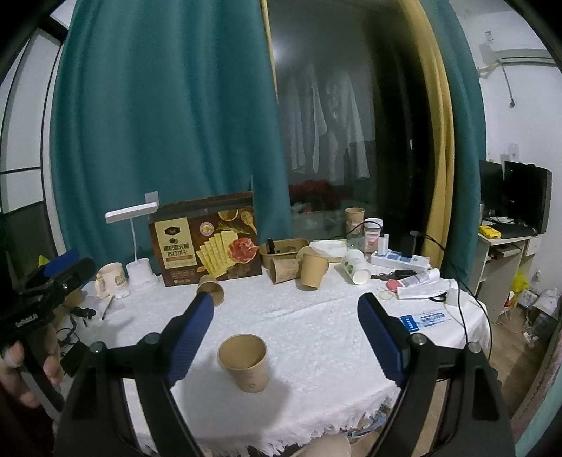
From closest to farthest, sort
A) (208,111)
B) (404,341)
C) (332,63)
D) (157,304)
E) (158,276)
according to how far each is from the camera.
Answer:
(404,341) < (157,304) < (208,111) < (158,276) < (332,63)

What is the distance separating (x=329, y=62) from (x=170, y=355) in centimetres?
151.1

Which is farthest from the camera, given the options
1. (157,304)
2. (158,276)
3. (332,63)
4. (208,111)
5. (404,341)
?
(332,63)

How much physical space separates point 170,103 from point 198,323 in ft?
2.407

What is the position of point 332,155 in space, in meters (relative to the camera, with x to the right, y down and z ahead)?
(0.298, -0.485, 1.234)

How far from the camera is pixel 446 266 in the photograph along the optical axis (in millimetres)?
904

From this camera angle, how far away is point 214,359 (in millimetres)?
352

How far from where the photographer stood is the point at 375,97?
1076 millimetres

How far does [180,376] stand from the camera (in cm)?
6.3

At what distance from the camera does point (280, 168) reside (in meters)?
0.661

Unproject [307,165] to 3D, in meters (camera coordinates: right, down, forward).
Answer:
(0.137, -0.395, 1.178)

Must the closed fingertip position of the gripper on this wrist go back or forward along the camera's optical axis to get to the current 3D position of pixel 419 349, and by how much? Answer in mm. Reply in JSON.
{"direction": "back", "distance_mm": 68}

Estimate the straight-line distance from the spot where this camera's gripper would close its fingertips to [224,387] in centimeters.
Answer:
29.2

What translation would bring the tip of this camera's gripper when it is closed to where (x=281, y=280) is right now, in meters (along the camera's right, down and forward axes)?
(-0.008, 0.090, 0.470)

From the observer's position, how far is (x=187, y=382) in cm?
29.1

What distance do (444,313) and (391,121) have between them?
1101 mm

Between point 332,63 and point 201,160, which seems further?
point 332,63

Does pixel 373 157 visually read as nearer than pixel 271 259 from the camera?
No

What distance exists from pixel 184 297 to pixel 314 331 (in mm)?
383

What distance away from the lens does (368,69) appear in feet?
3.377

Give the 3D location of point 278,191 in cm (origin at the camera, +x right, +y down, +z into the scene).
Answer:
(-1.9, -14.2, 69.4)

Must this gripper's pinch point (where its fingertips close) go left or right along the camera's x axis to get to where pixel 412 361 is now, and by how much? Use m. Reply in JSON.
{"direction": "right", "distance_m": 0.047}

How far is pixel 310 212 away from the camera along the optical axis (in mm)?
1222

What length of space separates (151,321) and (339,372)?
46.0 centimetres

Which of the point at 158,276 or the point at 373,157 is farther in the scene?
the point at 373,157

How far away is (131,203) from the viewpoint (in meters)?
0.615

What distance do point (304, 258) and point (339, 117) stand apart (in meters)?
1.054
